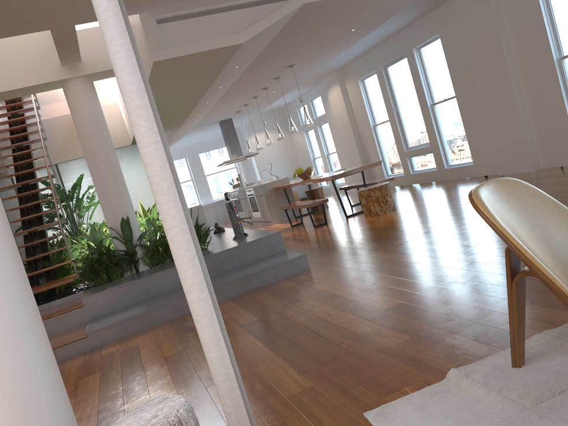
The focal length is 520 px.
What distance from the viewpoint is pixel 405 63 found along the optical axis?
924 cm

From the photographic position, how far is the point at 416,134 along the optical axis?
377 inches

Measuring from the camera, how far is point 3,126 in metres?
9.15

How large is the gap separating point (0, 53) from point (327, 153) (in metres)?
9.03

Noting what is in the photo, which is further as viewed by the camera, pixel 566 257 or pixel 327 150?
pixel 327 150

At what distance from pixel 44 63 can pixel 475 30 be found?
5.58 m

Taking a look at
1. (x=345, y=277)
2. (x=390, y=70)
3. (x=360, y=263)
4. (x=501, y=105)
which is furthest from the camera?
(x=390, y=70)

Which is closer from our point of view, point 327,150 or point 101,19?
point 101,19

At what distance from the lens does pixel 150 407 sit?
158cm

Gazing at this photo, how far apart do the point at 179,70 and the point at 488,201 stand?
13.7ft

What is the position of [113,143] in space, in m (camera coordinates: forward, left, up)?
(9.71, 3.20, 1.31)

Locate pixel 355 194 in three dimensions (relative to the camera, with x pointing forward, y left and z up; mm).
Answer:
(11469, -1592, 401)

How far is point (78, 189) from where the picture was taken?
332 inches

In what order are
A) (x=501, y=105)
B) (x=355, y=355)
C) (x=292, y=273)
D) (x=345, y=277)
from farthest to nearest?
(x=501, y=105) > (x=292, y=273) > (x=345, y=277) > (x=355, y=355)

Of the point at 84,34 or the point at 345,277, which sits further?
the point at 84,34

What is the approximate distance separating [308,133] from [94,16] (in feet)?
33.1

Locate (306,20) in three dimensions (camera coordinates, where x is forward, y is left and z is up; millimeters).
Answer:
(5811, -256, 2168)

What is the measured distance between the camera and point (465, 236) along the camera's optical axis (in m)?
4.42

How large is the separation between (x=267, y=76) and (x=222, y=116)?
3.32 meters

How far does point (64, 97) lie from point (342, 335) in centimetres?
852

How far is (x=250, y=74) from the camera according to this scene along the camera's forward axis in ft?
25.9

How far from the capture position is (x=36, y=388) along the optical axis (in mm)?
1601

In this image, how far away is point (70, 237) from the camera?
274 inches
